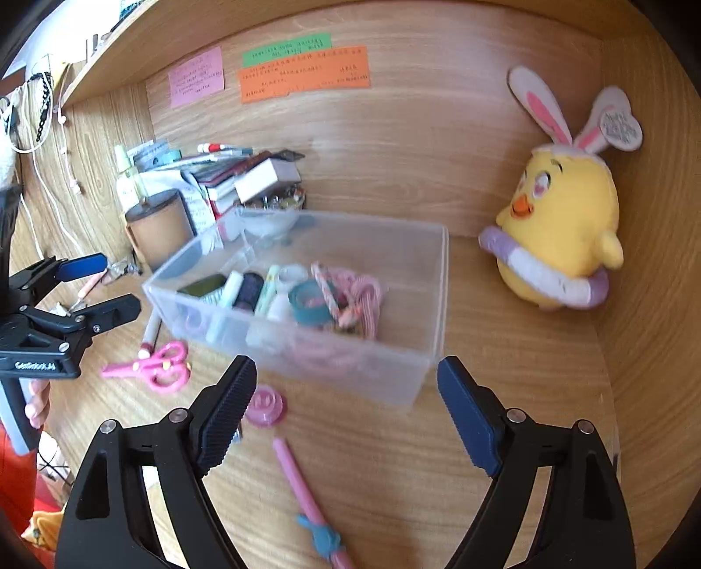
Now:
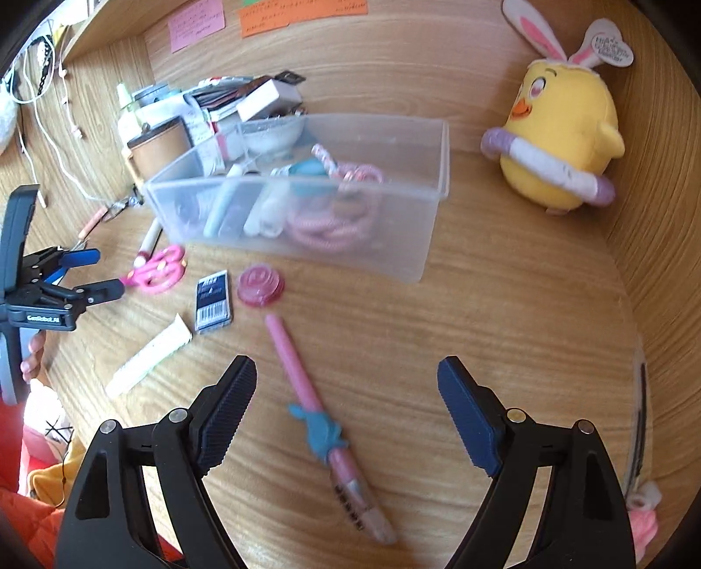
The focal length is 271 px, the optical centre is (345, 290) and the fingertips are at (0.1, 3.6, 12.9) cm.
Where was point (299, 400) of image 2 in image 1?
[305, 513]
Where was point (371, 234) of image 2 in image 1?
[367, 365]
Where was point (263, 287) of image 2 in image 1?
[269, 412]
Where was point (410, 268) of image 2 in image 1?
[402, 397]
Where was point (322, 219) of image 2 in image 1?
[321, 348]
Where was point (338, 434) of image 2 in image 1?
[338, 542]
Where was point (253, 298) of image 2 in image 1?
[260, 420]
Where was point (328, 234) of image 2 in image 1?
[327, 362]
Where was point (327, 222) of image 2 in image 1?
[326, 351]
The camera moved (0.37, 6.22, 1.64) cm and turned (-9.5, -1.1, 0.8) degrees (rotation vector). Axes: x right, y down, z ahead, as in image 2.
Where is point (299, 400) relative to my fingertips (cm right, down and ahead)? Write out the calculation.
In image 1: (305, 513)
Lens distortion: too large to triangulate
Depth by eye ~ 13.7 cm
Right of the camera ~ -2.5 cm
Down from the camera ~ 6.0 cm
From the fingertips = (right, down, depth) - fingertips = (-2.5, 6.0, 13.7) - (0.1, 3.6, 12.9) = (-2.6, 2.4, 0.8) cm
Would closing now pinch that exact spot? no
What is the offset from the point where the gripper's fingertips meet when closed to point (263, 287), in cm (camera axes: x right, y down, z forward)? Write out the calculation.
In image 1: (269, 412)
Lens distortion: too large to triangulate
Depth by eye ~ 17.8 cm
Right of the camera = (x - centre x) * depth / focal length = (263 - 345) * 17.8 / 271 = -5.4 cm
Down from the camera = (y - centre y) * depth / focal length = (287 - 290) * 17.8 / 271 = -0.2 cm
From the fingertips = (right, down, depth) - fingertips = (-5.4, -0.2, 17.8) - (0.1, 3.6, 12.9) = (-5.5, -3.8, 4.9) cm
Would closing now pinch that exact spot? no
